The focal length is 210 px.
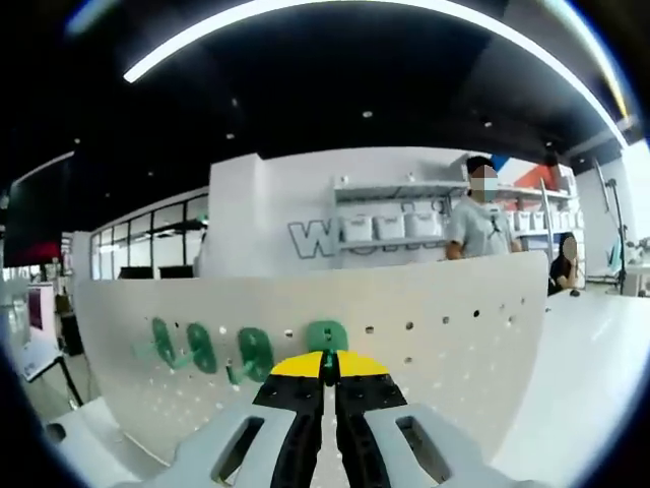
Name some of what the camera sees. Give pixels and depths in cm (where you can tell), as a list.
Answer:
- light shirt [477, 225]
- pegboard [428, 356]: 12.1 cm
- green hook [326, 337]: 12.6 cm

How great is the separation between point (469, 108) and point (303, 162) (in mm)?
2270

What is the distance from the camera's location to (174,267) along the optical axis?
2.778 meters

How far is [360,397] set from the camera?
0.211 ft

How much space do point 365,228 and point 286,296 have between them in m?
1.889

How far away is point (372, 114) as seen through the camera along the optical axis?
2008 mm

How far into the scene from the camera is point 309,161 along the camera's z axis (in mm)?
2676

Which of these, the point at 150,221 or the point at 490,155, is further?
the point at 150,221

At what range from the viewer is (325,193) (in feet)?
8.681

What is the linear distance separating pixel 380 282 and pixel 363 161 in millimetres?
2776

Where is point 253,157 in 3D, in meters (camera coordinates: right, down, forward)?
(-0.987, -1.241, 2.511)

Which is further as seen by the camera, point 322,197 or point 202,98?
point 322,197

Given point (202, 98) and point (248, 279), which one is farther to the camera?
point (202, 98)

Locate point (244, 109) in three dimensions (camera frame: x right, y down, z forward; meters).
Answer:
(-0.877, -1.480, 1.755)

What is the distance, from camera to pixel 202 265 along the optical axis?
227.2 cm

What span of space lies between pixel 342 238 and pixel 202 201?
280.5 cm

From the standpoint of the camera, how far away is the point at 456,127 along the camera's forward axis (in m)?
2.059

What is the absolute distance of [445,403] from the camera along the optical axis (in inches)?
4.62
